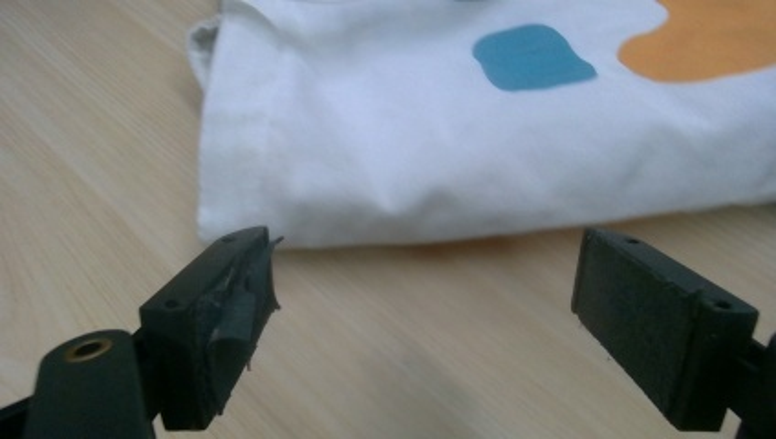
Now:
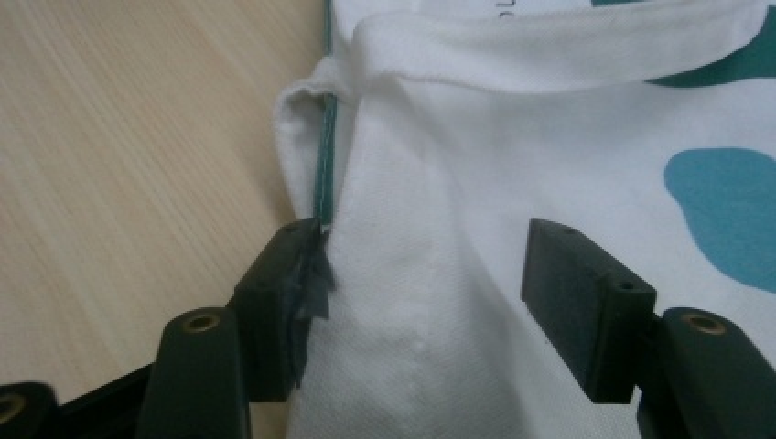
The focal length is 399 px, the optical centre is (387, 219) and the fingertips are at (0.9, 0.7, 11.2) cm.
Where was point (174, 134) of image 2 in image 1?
[129, 85]
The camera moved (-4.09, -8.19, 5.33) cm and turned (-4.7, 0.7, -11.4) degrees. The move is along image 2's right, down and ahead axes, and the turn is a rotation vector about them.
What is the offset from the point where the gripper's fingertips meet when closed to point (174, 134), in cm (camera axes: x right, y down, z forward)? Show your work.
Match in image 1: (129, 85)
Lens distortion: small
Corrected for the turn = (129, 85) rotated by (4.7, -0.7, 11.4) degrees = (149, -5)
Shift in y = -5 - 134 = -139 px
Pixels from centre = -5 - 219 = -224 px
Depth = (focal length * move down - pixels from centre * move ahead) / shift = (399 * (-8.19) - (-224) * 5.33) / (-139) = (-3267.81 - (-1193.92)) / (-139) = -2073.89 / (-139) = 14.9 cm
Right of the camera = (x - centre x) * depth / focal length = (174 - 387) * 14.9 / 399 = -8.0 cm
Down from the camera = (y - centre y) * depth / focal length = (134 - 219) * 14.9 / 399 = -3.2 cm
Offset = (right, down, depth) - fingertips = (-8.0, -3.2, 14.9) - (0.9, 0.7, 11.2) = (-8.9, -3.9, 3.7) cm
If I closed now, would that point be between the fingertips? no
